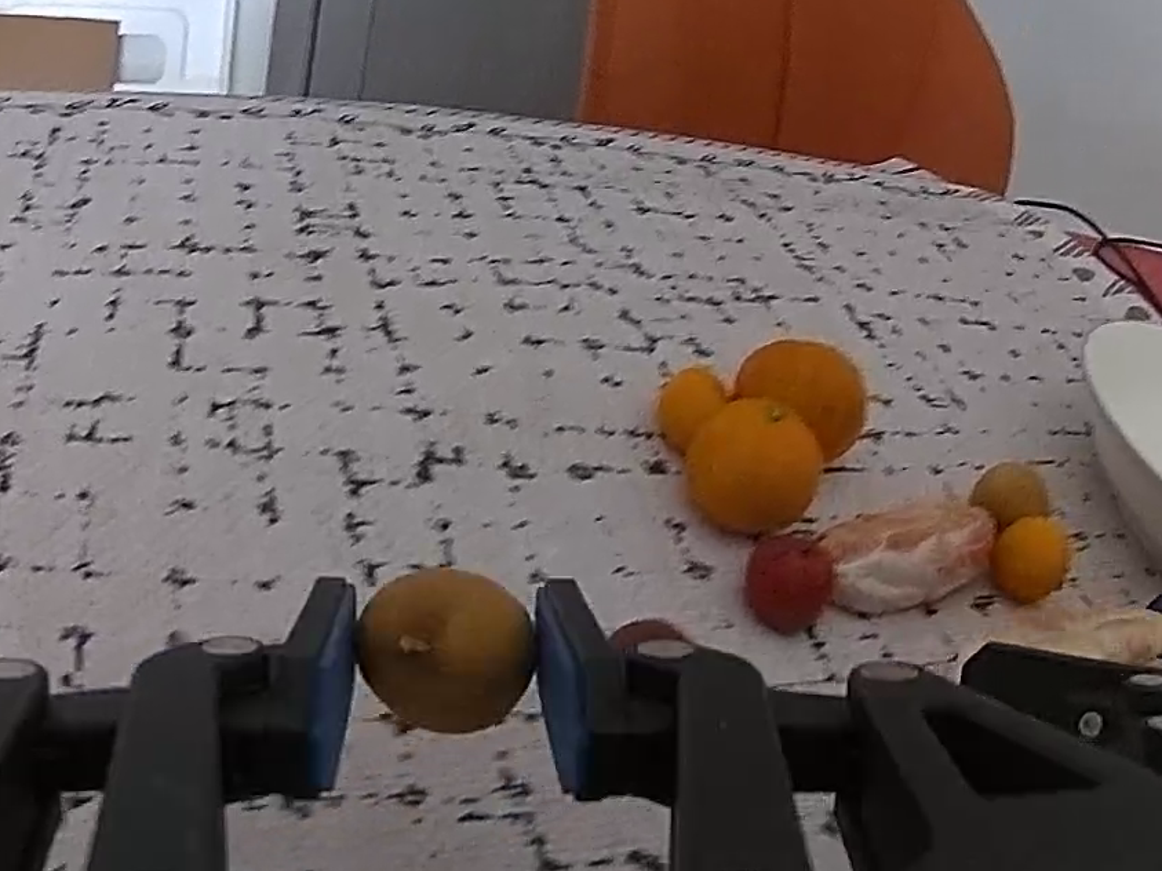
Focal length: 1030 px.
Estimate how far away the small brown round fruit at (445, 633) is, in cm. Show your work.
Physical span ≈ 2.2 cm
Endpoints: (445, 569), (445, 732)
Apparent span = 732 - 569 = 163 px
Depth = focal length · physical span / apparent span = 1030 · 2.2 / 163 = 13.9 cm
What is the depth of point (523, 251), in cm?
39.4
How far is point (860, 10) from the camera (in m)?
0.85
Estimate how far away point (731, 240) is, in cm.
44.9
